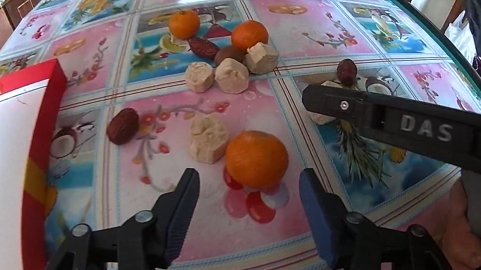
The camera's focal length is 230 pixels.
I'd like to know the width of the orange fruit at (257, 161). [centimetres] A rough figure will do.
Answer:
3 cm
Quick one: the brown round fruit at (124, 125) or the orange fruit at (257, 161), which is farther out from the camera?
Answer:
the brown round fruit
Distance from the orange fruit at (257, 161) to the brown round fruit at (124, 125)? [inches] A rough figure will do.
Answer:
4 in
